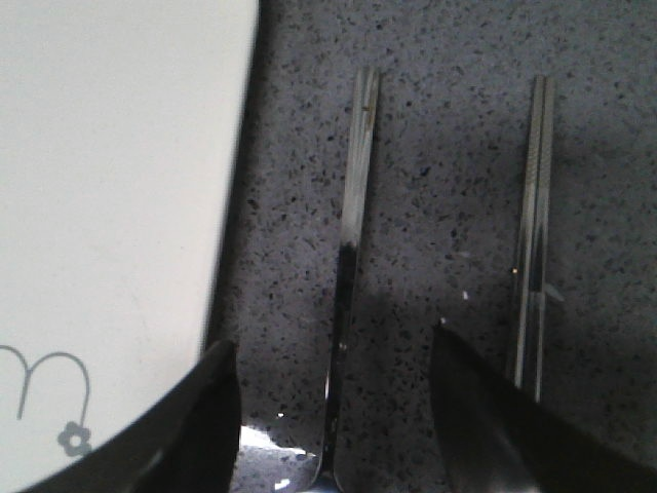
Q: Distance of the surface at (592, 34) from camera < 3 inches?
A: Nope.
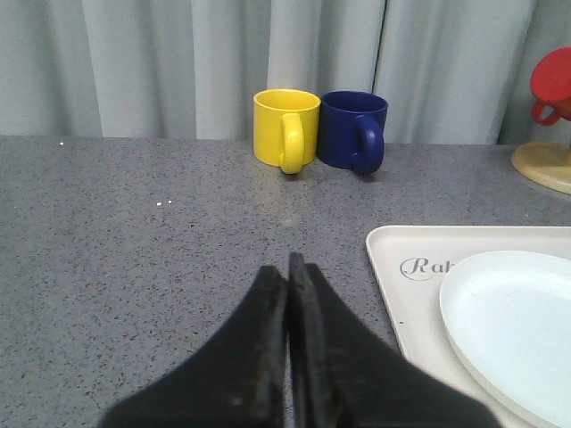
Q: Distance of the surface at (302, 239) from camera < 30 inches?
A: Yep.
